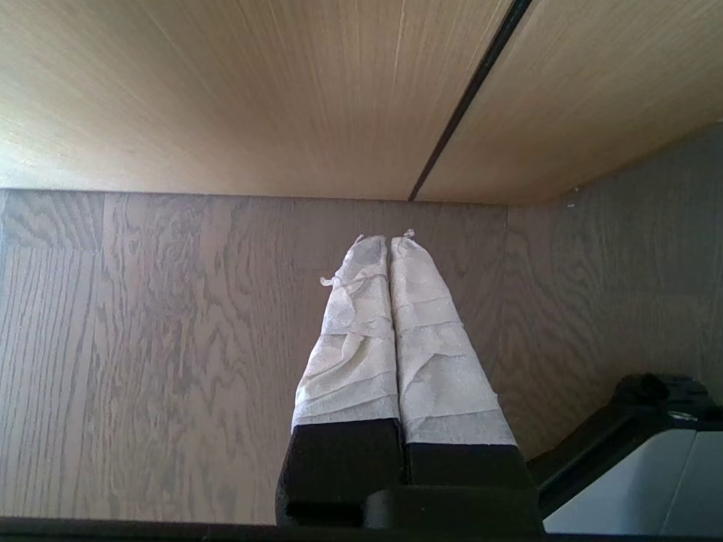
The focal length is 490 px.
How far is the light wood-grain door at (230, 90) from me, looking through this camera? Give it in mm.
276
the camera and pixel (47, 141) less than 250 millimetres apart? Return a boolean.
false
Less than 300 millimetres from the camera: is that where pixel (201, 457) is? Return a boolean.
false
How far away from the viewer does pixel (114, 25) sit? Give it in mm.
208
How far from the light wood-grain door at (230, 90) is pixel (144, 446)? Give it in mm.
507
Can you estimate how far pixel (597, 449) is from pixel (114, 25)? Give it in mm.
429
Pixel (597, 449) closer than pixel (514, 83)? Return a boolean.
false
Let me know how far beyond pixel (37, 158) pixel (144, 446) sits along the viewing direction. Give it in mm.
161
